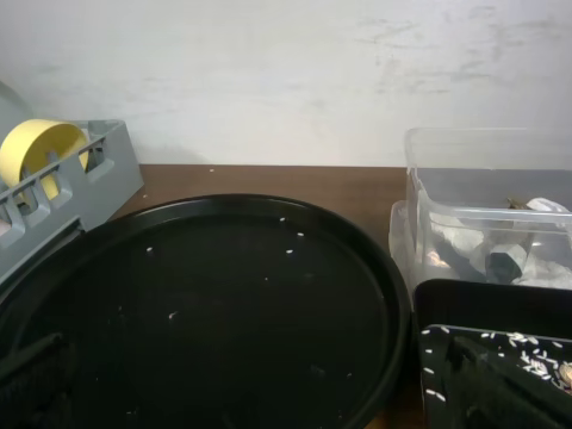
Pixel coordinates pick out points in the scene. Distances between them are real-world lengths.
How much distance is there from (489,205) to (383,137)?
18.9 cm

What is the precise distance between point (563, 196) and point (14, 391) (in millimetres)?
524

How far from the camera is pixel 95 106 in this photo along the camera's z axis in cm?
64.0

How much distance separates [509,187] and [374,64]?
237 mm

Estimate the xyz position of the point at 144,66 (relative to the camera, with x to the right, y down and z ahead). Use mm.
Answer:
(-223, -234, 591)

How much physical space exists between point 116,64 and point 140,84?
4.7cm

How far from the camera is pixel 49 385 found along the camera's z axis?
80 mm

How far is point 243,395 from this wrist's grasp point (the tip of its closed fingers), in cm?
19.9

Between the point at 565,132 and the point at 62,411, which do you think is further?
the point at 565,132

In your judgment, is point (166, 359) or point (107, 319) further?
point (107, 319)

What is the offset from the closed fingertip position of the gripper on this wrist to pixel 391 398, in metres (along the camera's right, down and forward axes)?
(0.077, 0.088, 0.168)

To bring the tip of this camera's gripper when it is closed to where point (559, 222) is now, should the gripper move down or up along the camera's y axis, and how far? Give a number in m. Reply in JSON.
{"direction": "up", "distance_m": 0.030}

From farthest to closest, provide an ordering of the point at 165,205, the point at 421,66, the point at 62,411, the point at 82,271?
1. the point at 421,66
2. the point at 165,205
3. the point at 82,271
4. the point at 62,411

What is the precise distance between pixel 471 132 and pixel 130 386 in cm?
41.6

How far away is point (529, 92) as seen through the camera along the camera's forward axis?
531 mm

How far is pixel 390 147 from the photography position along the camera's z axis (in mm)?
598

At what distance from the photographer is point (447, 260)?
304 millimetres

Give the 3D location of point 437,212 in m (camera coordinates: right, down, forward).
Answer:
(0.107, -0.001, 0.284)

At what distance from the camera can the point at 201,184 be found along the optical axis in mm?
593

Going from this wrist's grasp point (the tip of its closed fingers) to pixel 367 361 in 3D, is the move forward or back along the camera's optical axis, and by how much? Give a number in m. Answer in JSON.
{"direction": "forward", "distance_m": 0.196}

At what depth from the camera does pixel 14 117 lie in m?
0.535

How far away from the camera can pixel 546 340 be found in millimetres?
307

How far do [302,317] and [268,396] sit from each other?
0.078 metres

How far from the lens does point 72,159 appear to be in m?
0.439

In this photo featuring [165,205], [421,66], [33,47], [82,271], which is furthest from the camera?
[33,47]

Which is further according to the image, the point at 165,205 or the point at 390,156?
the point at 390,156

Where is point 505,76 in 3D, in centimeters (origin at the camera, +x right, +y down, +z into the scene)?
(28.7, -18.1, 52.6)
